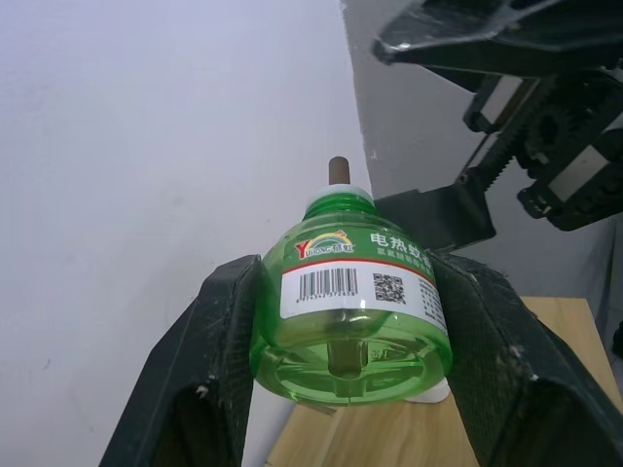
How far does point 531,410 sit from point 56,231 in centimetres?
23.6

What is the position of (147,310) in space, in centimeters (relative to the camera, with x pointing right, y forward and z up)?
(-11.0, 25.7, -5.3)

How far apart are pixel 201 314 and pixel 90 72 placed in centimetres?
23.7

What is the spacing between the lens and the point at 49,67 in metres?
0.217

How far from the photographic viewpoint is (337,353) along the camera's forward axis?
0.073 metres

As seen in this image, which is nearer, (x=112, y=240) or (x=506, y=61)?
(x=506, y=61)

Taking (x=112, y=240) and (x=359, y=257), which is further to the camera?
(x=112, y=240)

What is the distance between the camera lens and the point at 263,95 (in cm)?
40.8

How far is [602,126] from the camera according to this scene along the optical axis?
10.8cm

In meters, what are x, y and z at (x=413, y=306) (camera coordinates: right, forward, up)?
(0.019, 0.072, -0.014)

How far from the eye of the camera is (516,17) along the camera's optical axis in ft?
0.264

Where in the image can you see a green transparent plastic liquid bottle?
[352, 310]

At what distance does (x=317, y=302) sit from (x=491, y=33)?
66mm

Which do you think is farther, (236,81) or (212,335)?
(236,81)

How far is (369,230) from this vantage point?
8.2 cm

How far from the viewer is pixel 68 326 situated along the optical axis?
21.2cm

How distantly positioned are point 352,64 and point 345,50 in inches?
1.05

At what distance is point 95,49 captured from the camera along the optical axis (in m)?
0.243
